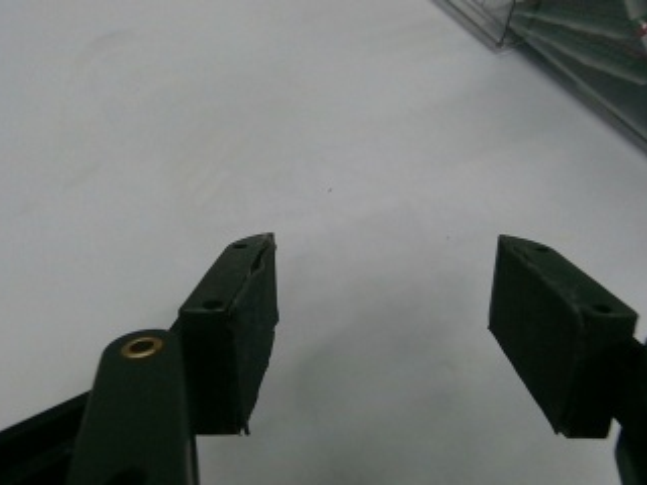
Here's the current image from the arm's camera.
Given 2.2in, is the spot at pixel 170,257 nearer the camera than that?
no

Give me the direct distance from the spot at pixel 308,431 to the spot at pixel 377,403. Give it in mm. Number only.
19

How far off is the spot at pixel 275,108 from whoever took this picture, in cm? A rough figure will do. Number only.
18

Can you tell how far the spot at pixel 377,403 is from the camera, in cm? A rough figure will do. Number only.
11

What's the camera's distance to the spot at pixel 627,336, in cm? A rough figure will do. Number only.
7

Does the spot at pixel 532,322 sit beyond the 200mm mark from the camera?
no

